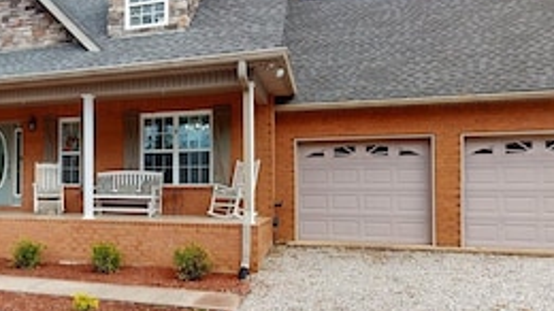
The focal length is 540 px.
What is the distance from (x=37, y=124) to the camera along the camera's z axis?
10.6 meters

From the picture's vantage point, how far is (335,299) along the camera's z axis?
7159mm

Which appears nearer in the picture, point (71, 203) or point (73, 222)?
point (73, 222)

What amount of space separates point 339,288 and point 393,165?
4062 millimetres

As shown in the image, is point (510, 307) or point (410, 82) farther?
point (410, 82)

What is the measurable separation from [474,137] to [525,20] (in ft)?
10.9

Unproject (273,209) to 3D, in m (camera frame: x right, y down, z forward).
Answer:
(-0.17, 1.06, 10.80)

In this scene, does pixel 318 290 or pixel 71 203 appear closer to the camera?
pixel 318 290

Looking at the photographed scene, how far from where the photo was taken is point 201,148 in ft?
34.1

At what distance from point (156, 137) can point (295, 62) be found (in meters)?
3.57

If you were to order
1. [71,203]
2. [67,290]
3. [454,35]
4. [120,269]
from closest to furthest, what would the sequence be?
1. [67,290]
2. [120,269]
3. [71,203]
4. [454,35]

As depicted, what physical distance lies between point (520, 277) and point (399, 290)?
205 cm

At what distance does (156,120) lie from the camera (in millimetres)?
10495

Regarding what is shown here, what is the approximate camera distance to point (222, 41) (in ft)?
28.5

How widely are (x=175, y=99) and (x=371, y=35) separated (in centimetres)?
492

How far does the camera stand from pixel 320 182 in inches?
442

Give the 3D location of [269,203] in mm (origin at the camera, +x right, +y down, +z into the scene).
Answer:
(-245, 921, 10602)

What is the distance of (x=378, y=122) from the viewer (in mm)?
11109

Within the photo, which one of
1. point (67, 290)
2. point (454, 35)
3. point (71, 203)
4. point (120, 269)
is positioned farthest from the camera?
point (454, 35)

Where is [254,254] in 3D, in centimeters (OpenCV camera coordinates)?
(-40, 149, 827)

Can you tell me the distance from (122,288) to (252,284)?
1830mm

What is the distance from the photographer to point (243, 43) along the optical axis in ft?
27.6

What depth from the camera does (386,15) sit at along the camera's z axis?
13.8m
